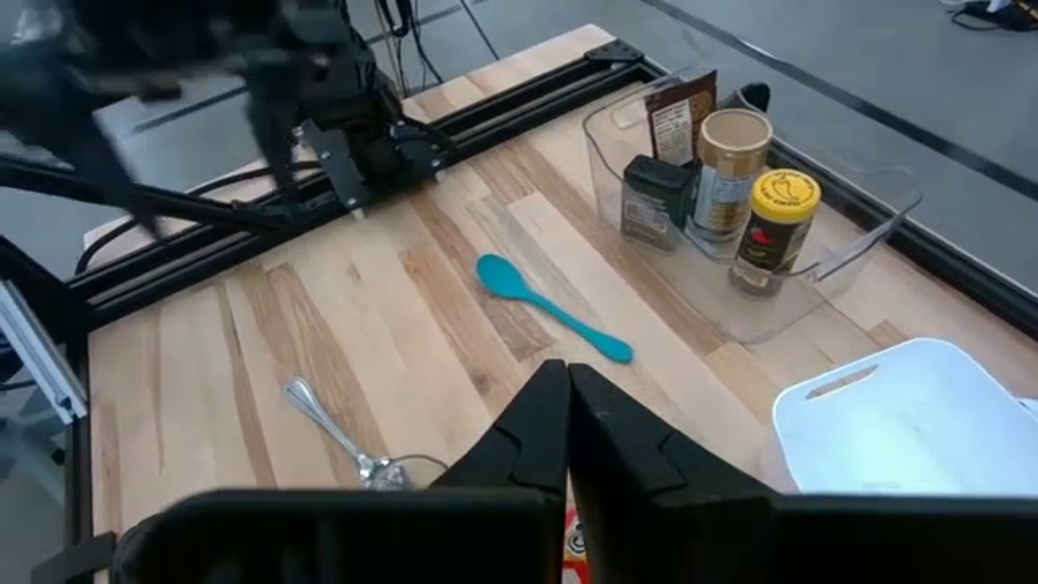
Q1. Suppose you stand behind the camera facing the same way. Which shoulder, right or left, is the yellow-lidded jar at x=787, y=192 closer to?
A1. right

Q2. To push the yellow-lidded jar off the nearer of the photo's left and right edges, which side of it do I poke, left or right?
A2. left

